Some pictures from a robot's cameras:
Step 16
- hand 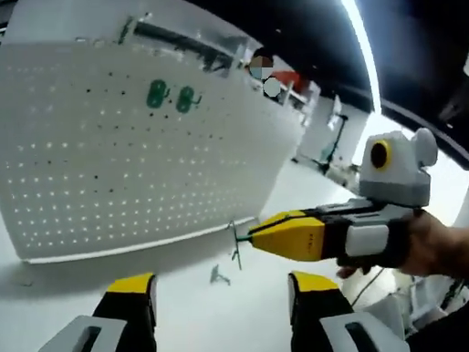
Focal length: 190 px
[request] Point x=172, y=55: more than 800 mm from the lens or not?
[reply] Yes.
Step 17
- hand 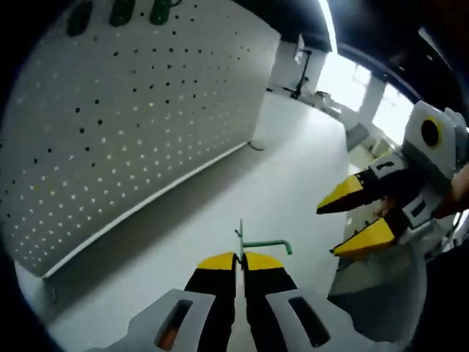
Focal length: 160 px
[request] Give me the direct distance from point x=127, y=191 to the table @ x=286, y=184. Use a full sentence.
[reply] The segment joining point x=127, y=191 and the table @ x=286, y=184 has a length of 355 mm.
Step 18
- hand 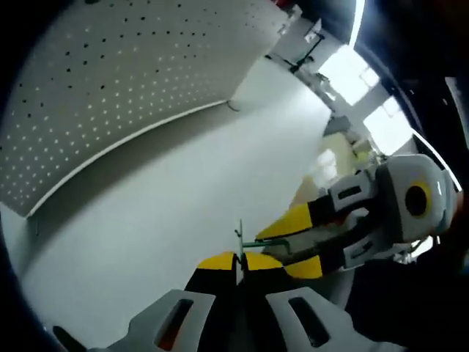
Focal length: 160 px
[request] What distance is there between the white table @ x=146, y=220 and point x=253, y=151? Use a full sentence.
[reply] In the real scene, the white table @ x=146, y=220 and point x=253, y=151 are separated by 326 mm, point to point.
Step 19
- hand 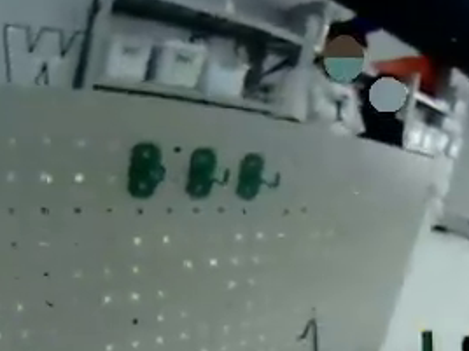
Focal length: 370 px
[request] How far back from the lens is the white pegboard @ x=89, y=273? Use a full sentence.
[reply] Looking through the camera, the white pegboard @ x=89, y=273 is about 283 mm away.
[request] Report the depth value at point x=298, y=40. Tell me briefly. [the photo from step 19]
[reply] The camera is separated from point x=298, y=40 by 2655 mm.
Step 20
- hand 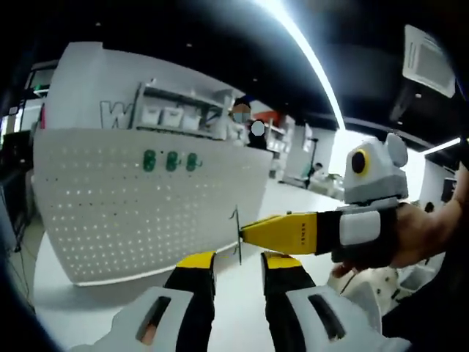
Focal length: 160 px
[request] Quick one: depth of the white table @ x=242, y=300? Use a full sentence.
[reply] From the lens, the white table @ x=242, y=300 is about 318 mm away.
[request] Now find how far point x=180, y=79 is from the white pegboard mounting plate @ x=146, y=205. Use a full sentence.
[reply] The distance of the white pegboard mounting plate @ x=146, y=205 from point x=180, y=79 is about 3019 mm.
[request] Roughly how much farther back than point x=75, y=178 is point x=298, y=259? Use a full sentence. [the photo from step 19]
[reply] Measured from the camera, point x=298, y=259 sits behind point x=75, y=178 by 143 mm.
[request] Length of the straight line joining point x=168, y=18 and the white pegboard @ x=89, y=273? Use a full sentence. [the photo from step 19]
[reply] As the crow flies, point x=168, y=18 to the white pegboard @ x=89, y=273 is 2550 mm.
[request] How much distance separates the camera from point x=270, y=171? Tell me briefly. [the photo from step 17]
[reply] The camera sees point x=270, y=171 at a depth of 411 mm.
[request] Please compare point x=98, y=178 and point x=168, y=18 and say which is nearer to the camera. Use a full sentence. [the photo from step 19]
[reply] Comparing how far point x=98, y=178 and point x=168, y=18 are from the camera, the nearer is point x=98, y=178.
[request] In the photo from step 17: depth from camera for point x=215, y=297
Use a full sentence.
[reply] Relative to the camera, point x=215, y=297 sits at a depth of 53 mm.
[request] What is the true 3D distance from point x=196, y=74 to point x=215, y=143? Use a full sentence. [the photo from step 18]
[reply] In the real scene, point x=196, y=74 and point x=215, y=143 are separated by 180 mm, point to point.
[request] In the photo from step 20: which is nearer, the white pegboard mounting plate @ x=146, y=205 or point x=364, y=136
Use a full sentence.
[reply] For the white pegboard mounting plate @ x=146, y=205 versus point x=364, y=136, closer to the camera is the white pegboard mounting plate @ x=146, y=205.
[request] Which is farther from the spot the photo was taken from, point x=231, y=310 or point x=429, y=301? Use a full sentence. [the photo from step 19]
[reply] Of the two, point x=231, y=310 and point x=429, y=301, the farther is point x=429, y=301.
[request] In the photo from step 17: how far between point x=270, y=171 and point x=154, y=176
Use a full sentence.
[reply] The segment joining point x=270, y=171 and point x=154, y=176 has a length of 285 mm.
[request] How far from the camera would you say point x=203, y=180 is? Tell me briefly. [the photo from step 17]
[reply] The range from the camera to point x=203, y=180 is 342 mm.
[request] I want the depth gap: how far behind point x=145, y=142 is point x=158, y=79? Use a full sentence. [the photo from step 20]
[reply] Measured from the camera, point x=158, y=79 sits behind point x=145, y=142 by 1857 mm.
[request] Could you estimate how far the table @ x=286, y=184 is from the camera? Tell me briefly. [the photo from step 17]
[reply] The table @ x=286, y=184 sits 389 mm from the camera.
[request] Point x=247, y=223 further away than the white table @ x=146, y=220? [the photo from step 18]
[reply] Yes.
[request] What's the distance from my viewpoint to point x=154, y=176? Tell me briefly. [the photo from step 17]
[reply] Measured from the camera, point x=154, y=176 is 252 mm away.
